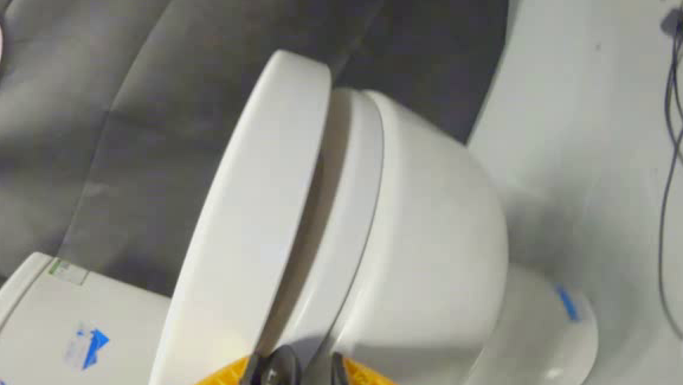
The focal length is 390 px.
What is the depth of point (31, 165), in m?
0.619
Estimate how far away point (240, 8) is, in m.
0.574
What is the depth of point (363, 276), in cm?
16.3
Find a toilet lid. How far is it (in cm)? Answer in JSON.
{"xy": [258, 192], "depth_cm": 15.4}
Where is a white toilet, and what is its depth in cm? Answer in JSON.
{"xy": [348, 251], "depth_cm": 16.5}
